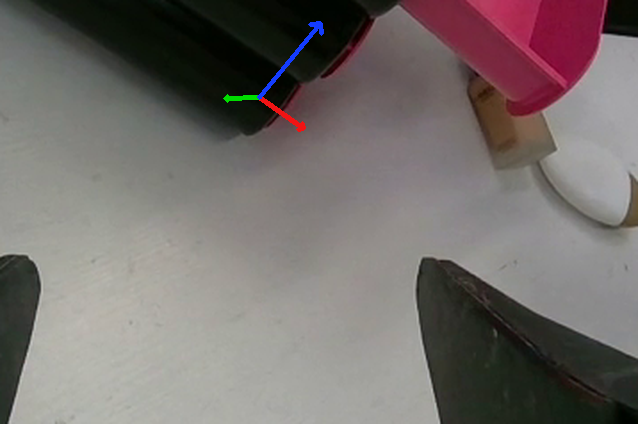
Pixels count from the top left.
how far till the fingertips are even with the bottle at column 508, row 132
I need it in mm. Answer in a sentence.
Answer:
The gripper's remaining advance to be level with the bottle at column 508, row 132 is 260 mm.
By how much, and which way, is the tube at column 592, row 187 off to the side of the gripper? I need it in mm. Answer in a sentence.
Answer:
Relative to the jaws, the side-to-side position of the tube at column 592, row 187 is 253 mm right.
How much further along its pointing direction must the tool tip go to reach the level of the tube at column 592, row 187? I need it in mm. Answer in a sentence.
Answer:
Only counting the approach direction, the tube at column 592, row 187 is forward of the fingertip plane by 244 mm.
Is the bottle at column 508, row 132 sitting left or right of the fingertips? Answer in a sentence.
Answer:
Compared with the jaws, the bottle at column 508, row 132 is off to the right.
